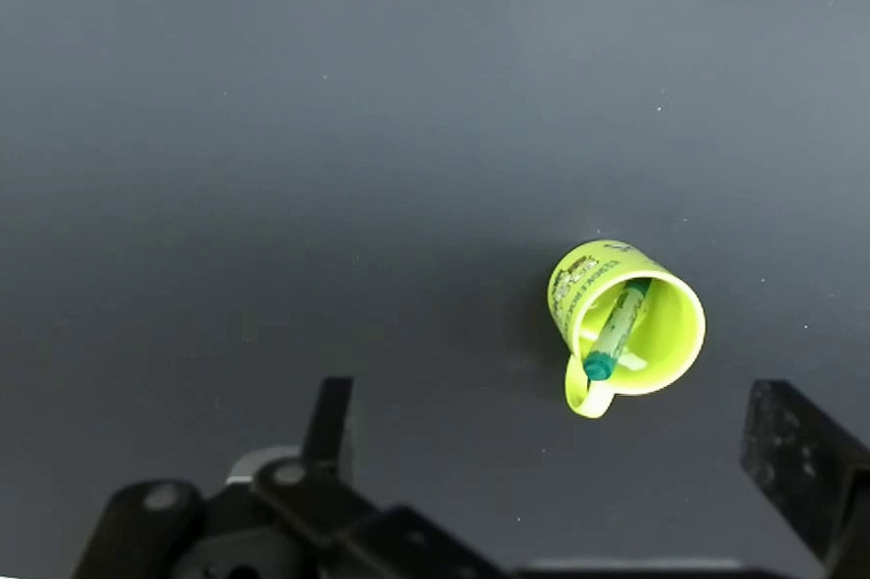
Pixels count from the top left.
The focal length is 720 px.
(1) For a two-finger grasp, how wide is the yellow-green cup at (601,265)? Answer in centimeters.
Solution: Best guess: 9.0 cm.
